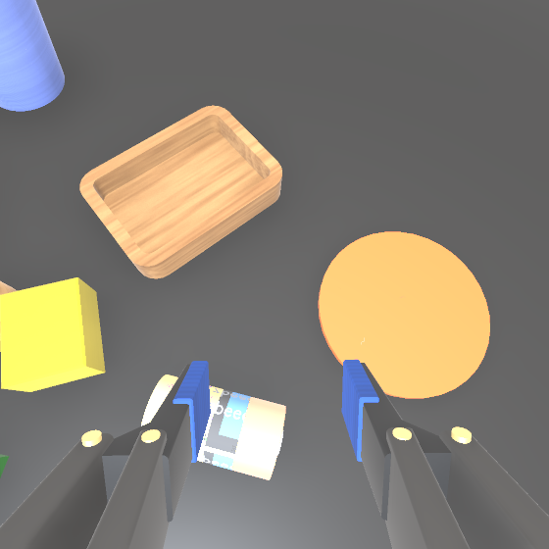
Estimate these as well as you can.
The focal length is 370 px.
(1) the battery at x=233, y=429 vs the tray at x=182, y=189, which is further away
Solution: the tray
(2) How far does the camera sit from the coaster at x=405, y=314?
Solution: 8.5 inches
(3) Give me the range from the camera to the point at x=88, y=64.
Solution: 11.0 inches
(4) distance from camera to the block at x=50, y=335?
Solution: 7.1 inches
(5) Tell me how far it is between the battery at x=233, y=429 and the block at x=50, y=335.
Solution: 3.9 inches
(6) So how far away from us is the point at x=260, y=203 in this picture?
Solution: 9.0 inches
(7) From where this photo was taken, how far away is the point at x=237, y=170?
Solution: 9.7 inches
